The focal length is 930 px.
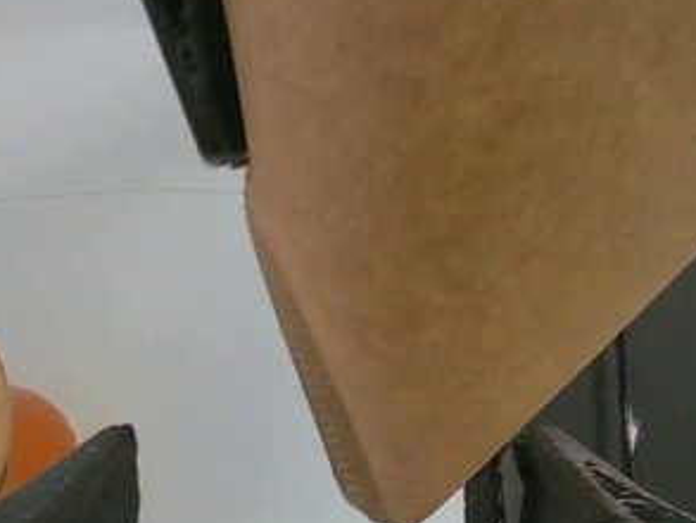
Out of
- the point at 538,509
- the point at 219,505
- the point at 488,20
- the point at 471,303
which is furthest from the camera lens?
the point at 219,505

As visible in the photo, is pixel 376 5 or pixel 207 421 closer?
pixel 376 5

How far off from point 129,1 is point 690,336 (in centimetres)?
36.8

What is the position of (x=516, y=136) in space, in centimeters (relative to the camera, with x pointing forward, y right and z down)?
(8.9, 1.6, -1.2)

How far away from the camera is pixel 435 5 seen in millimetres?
80

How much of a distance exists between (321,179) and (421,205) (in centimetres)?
1.1

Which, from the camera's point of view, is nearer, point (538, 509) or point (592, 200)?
point (592, 200)

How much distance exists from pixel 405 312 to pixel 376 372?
0.012 meters

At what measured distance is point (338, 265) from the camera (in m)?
0.106

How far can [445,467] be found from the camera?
0.413 feet

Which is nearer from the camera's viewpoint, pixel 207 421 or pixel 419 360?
pixel 419 360

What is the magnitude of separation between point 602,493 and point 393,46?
59 mm

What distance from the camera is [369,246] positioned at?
0.100 m

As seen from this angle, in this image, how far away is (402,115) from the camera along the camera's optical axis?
0.088m

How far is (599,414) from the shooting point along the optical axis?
46.0 cm

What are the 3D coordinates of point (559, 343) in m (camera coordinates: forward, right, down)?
(0.113, 0.026, 0.010)

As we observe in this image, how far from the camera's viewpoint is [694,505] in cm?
44.3

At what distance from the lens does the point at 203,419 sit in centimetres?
47.1

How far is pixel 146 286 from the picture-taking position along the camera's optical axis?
0.496 metres

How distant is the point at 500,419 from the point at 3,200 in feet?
1.482

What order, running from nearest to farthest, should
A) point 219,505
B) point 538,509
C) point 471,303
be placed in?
point 471,303 → point 538,509 → point 219,505

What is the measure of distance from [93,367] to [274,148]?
1.329 ft

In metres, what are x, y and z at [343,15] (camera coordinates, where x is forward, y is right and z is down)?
(0.084, 0.000, -0.022)
